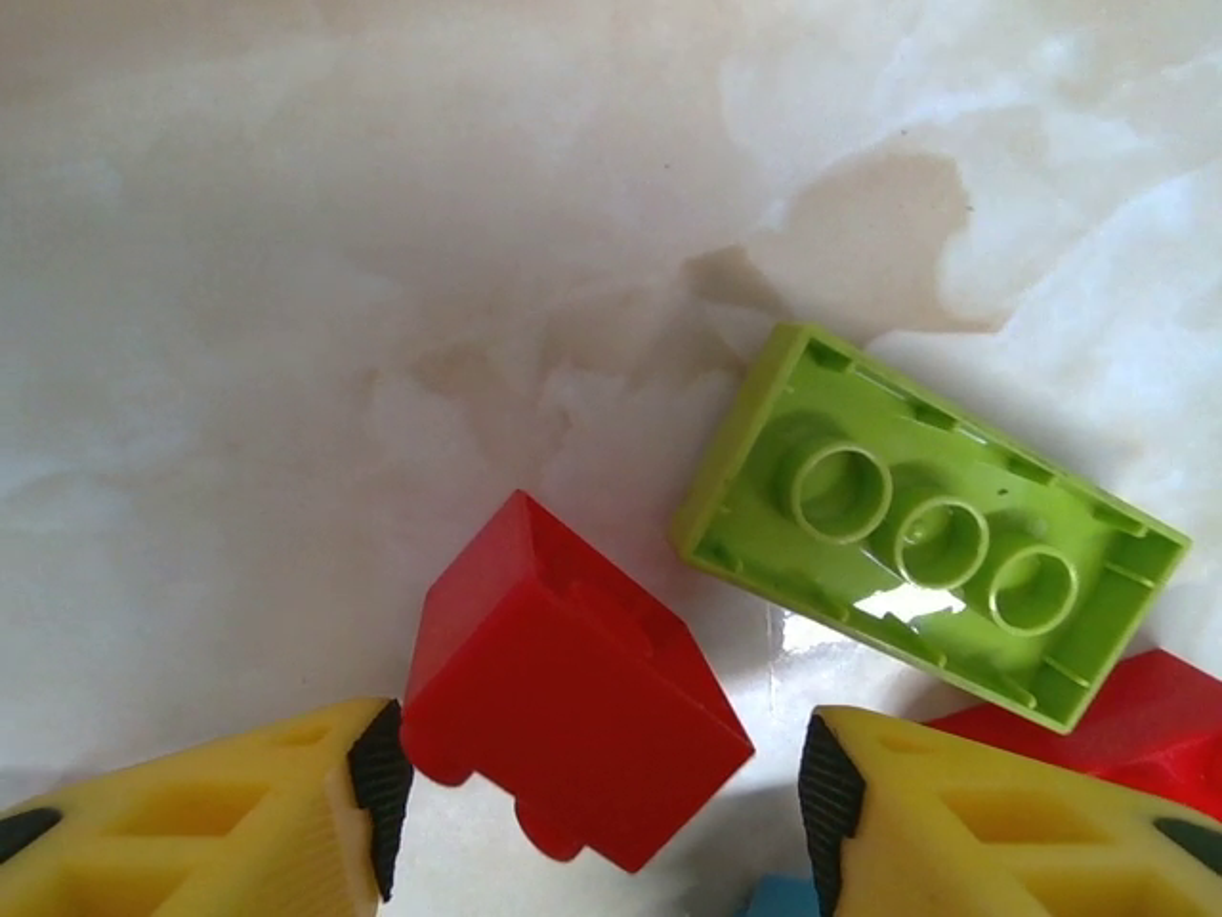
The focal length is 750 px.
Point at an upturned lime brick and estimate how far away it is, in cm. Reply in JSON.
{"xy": [930, 526], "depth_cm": 10.4}
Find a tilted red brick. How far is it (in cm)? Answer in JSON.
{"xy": [573, 698], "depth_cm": 7.7}
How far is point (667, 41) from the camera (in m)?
0.090
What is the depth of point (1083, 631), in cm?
10.6
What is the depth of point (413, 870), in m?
0.111
